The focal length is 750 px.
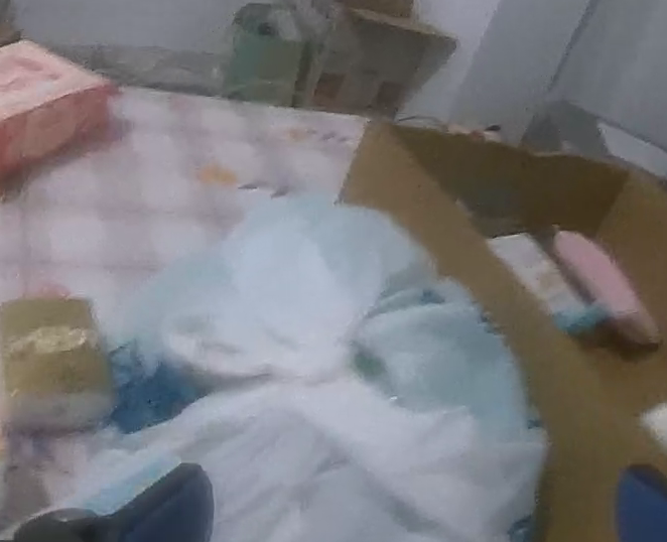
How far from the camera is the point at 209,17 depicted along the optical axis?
81.11 inches

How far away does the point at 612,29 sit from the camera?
1.77 m

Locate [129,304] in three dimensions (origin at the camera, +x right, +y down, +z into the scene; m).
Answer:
(-0.118, 0.019, 0.424)

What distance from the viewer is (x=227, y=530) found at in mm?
278

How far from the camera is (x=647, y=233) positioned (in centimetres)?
61.6

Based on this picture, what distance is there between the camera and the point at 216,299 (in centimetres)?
35.2

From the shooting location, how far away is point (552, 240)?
24.60 inches

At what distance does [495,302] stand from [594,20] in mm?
1688

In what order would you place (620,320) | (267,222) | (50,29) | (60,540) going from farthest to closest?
(50,29) → (620,320) → (267,222) → (60,540)

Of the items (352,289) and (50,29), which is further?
(50,29)

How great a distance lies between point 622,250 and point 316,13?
1445mm

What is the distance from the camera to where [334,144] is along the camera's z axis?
753 mm

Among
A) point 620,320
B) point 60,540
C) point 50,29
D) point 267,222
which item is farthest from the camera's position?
point 50,29

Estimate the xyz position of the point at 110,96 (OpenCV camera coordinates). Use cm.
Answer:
(-19.2, -14.9, 61.5)

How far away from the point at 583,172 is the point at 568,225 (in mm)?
52

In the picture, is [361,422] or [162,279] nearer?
[361,422]

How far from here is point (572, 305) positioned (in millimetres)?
536

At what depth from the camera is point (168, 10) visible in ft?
6.58

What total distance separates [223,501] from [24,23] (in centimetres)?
194.0

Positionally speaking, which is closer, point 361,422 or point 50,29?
point 361,422

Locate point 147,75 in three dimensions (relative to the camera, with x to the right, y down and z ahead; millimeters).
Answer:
(-504, -522, 1937)

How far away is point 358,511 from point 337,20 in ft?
5.52

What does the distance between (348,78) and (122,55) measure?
2.086 feet
